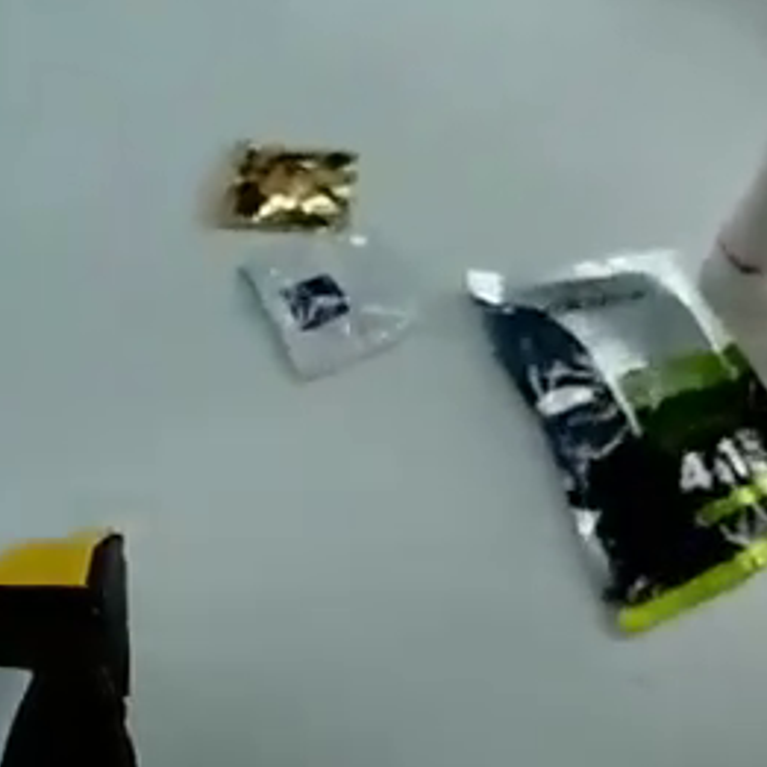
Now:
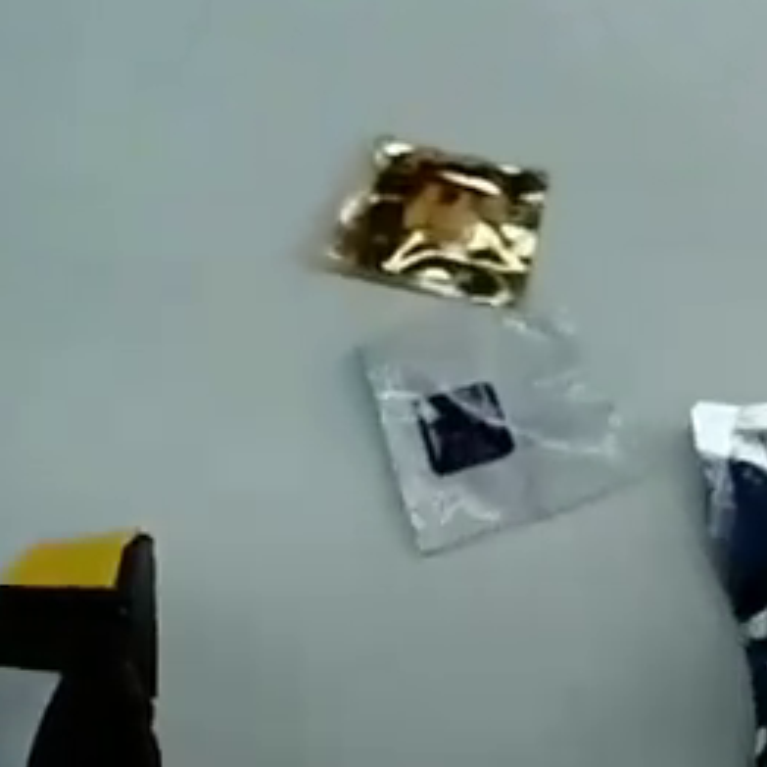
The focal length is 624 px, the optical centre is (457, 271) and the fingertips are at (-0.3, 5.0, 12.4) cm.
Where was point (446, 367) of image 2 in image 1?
[301, 269]
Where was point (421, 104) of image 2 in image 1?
[267, 111]
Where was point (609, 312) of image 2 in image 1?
[405, 229]
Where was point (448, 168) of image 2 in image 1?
[288, 157]
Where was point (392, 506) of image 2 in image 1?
[276, 355]
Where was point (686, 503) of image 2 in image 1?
[473, 333]
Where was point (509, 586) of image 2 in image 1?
[360, 391]
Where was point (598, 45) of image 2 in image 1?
[393, 65]
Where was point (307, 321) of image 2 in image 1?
[204, 256]
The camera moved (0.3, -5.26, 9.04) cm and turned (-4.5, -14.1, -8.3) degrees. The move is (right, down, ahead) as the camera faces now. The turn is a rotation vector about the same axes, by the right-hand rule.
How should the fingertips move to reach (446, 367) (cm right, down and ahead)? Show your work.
In image 1: (301, 269)
Lens distortion: small
Corrected for the turn = (301, 269) rotated by (4.5, 14.1, 8.3) degrees = (462, 210)
Disparity in y = 210 - 367 = -157 px
Pixels from centre = 210 - 271 = -61 px
Depth = (focal length * move down - pixels from centre * move ahead) / disparity = (624 * (-5.26) - (-61) * 9.04) / (-157) = (-3282.24 - (-551.44)) / (-157) = -2730.8 / (-157) = 17.4 cm
Right of the camera = (x - centre x) * depth / focal length = (446 - 457) * 17.4 / 624 = -0.3 cm
Down from the camera = (y - centre y) * depth / focal length = (367 - 271) * 17.4 / 624 = 2.7 cm
Offset = (right, down, depth) - fingertips = (-0.3, 2.7, 17.4) - (-0.3, 5.0, 12.4) = (0.0, -2.3, 5.0) cm
Would closing now pinch that exact spot? no
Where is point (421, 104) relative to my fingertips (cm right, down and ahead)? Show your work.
In image 1: (267, 111)
Lens distortion: too large to triangulate
Depth: about 24.1 cm
Right of the camera: about -1.4 cm
Down from the camera: about -6.6 cm
Offset = (right, down, depth) - fingertips = (-1.4, -6.6, 24.1) - (-0.3, 5.0, 12.4) = (-1.1, -11.6, 11.7) cm
Would closing now pinch that exact spot? no
